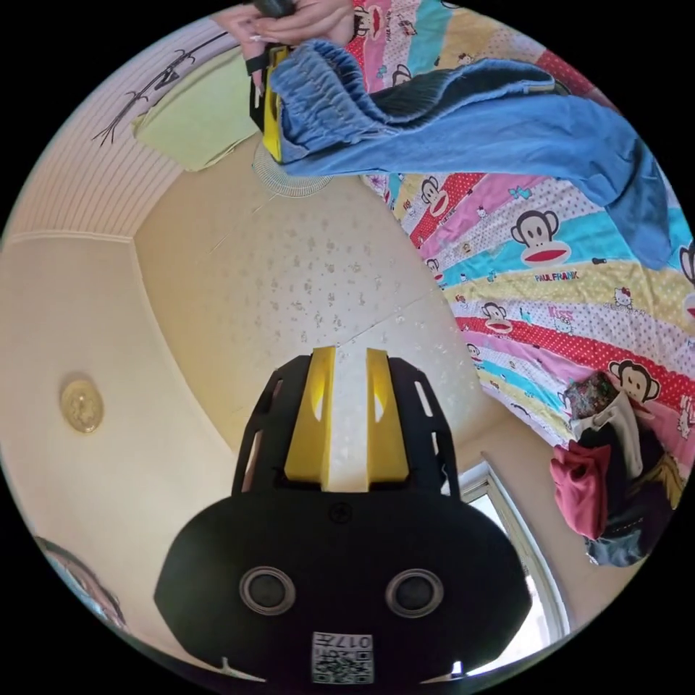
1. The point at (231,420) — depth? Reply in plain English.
The depth of the point at (231,420) is 1.87 m.
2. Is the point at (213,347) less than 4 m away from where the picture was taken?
Yes
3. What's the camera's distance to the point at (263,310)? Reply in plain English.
In camera coordinates, the point at (263,310) has a depth of 1.56 m.
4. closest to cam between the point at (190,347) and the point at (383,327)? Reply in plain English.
In the depth comparison of the point at (190,347) and the point at (383,327), the closer one is the point at (383,327).
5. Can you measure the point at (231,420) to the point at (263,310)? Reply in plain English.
The vector from the point at (231,420) to the point at (263,310) has a length of 1.21 m.
